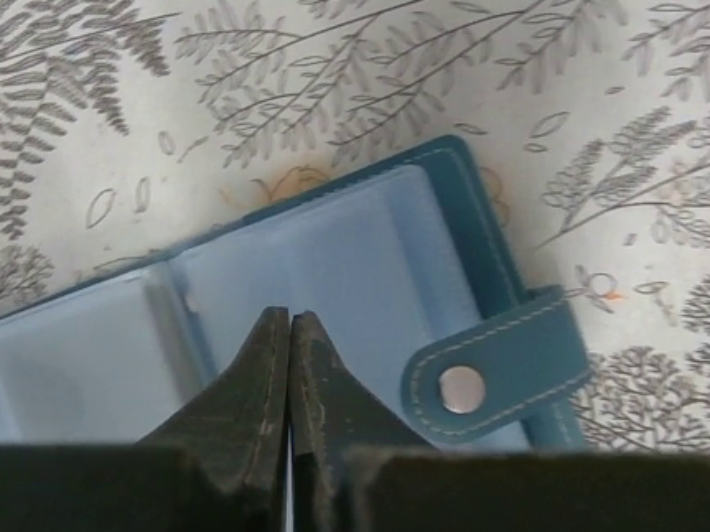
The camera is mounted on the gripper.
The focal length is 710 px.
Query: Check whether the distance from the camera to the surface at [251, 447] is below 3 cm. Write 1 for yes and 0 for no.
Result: 0
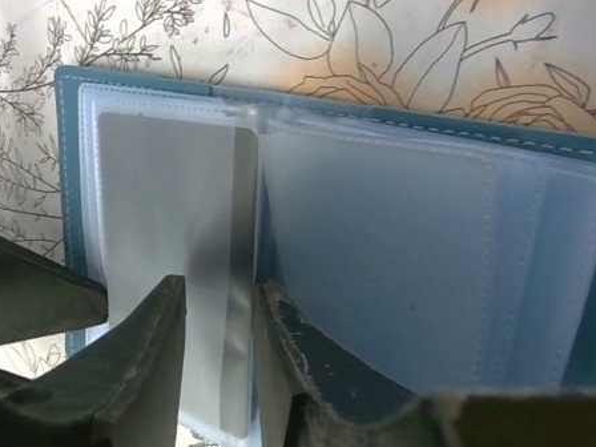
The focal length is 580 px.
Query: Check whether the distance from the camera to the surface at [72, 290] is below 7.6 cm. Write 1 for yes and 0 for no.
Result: 0
